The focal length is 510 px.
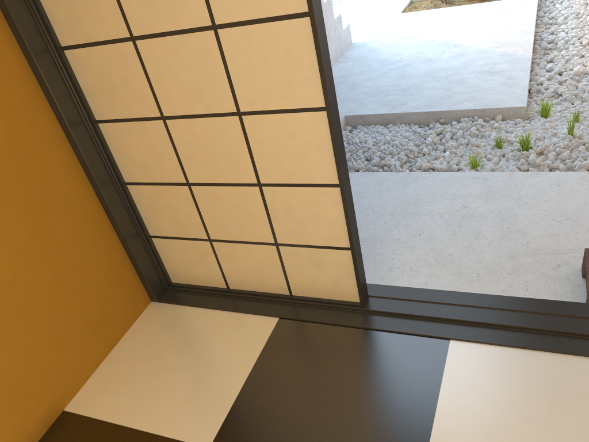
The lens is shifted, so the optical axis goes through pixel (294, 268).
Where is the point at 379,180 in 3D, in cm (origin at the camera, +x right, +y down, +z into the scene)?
(50, -52, 297)

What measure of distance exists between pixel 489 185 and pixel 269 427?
5.92ft

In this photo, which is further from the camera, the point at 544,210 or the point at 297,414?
the point at 544,210

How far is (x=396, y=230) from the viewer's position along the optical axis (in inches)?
100

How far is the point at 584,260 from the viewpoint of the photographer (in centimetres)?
200

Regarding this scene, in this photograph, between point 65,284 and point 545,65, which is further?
point 545,65

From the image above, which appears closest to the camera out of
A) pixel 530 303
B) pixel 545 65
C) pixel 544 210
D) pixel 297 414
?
pixel 297 414

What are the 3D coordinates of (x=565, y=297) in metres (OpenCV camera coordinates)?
(1.06, 0.11, 1.98)

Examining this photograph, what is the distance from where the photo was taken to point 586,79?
3.45 meters

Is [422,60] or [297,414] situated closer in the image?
[297,414]

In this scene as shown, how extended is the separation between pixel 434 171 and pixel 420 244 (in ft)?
2.46

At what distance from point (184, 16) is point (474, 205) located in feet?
5.59

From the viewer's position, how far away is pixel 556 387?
5.04ft

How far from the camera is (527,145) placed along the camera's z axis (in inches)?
113

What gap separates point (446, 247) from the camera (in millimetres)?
2366

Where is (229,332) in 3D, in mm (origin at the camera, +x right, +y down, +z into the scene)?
(-259, 253, 2030)

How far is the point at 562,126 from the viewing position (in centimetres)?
304

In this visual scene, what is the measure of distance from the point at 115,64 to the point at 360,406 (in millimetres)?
1369

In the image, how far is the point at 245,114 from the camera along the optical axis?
5.27 ft

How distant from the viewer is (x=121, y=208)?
2.04 meters

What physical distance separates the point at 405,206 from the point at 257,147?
49.5 inches

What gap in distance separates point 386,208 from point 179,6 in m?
1.57

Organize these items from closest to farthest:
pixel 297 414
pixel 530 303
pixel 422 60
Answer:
1. pixel 297 414
2. pixel 530 303
3. pixel 422 60
